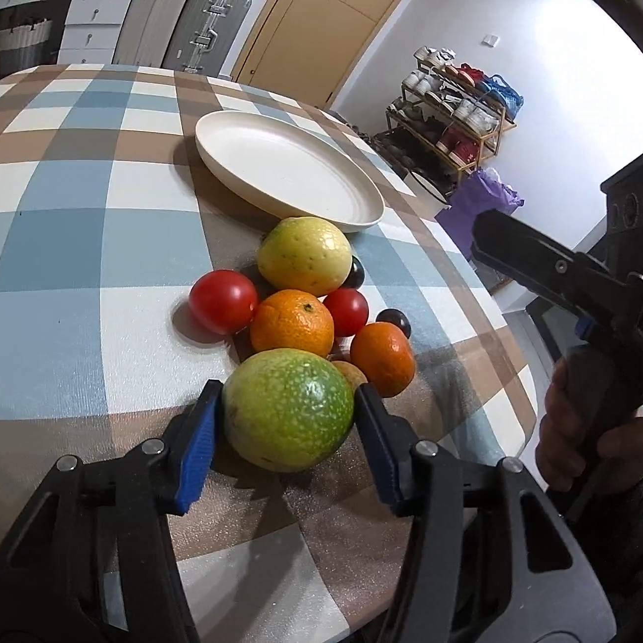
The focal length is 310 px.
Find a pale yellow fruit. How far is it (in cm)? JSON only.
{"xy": [304, 256], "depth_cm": 17.3}
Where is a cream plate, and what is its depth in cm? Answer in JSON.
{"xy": [219, 144], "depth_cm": 28.7}
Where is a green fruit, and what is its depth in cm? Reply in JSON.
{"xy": [289, 409], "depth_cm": 9.5}
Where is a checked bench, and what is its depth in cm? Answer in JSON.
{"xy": [41, 257], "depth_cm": 13.6}
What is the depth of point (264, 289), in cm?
20.4
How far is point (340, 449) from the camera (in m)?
0.158
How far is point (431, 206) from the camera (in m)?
1.357
